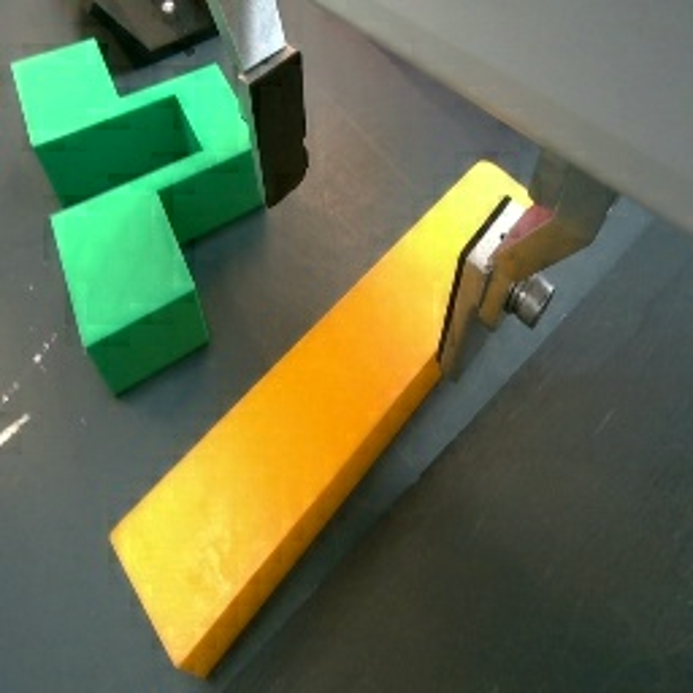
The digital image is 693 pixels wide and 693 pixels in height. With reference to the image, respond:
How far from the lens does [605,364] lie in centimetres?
16.0

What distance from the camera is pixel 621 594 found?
94mm

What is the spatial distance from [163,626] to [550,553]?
106mm

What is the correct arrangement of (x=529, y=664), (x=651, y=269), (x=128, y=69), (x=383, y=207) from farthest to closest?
(x=128, y=69), (x=383, y=207), (x=651, y=269), (x=529, y=664)

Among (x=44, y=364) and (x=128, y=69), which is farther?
(x=128, y=69)

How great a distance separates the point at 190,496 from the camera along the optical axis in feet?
0.43

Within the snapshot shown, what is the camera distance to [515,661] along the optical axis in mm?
94

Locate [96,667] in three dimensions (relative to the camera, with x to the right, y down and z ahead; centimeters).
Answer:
(-8.3, 8.2, 14.2)

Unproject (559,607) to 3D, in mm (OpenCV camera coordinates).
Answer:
(52, 46, 99)

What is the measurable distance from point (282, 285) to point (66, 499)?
11.5 centimetres

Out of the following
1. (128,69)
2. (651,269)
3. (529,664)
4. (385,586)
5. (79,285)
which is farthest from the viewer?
(128,69)

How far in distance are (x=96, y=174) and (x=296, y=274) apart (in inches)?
4.66

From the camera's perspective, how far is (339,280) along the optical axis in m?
0.22

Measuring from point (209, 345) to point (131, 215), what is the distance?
0.181ft

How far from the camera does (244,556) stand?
0.12 meters

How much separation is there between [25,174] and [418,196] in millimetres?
225

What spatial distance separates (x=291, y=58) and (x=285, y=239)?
0.10 m

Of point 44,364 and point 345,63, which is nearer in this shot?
point 44,364

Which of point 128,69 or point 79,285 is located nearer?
point 79,285

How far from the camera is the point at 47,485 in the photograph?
166 mm

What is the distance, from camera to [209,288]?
211 mm

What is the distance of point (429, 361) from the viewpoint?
157mm

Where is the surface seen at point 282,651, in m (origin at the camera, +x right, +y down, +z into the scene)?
(-0.018, 0.073, 0.133)
